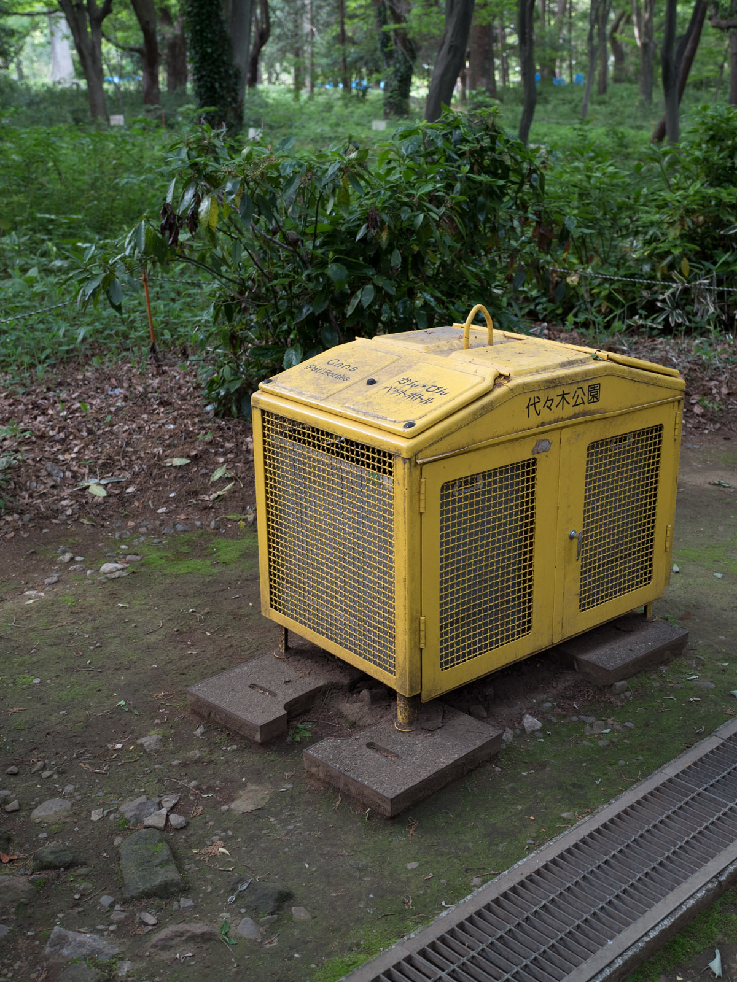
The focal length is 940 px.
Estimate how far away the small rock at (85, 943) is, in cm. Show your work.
Opposite edges: (48, 940), (116, 954)
Actual span: about 19.3 cm
Span in pixels = sqrt((116 - 48)^2 + (954 - 940)^2) = 69 px
Depth = focal length * actual span / span in pixels = 940 * 19.3 / 69 = 262.9 cm
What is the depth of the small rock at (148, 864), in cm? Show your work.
Opposite edges: (152, 829), (152, 897)
Actual span: about 21.0 cm
Span in pixels = 897 - 829 = 68 px
Depth = focal length * actual span / span in pixels = 940 * 21.0 / 68 = 290.3 cm
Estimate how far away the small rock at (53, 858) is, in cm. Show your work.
Opposite edges: (32, 860), (79, 857)
Actual span: about 14.8 cm
Span in pixels = sqrt((79 - 32)^2 + (860 - 857)^2) = 47 px
Depth = focal length * actual span / span in pixels = 940 * 14.8 / 47 = 296.0 cm
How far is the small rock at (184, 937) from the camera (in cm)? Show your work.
Opposite edges: (148, 945), (219, 930)
Actual span: about 20.4 cm
Span in pixels = sqrt((219 - 148)^2 + (945 - 930)^2) = 73 px
Depth = focal length * actual span / span in pixels = 940 * 20.4 / 73 = 262.7 cm
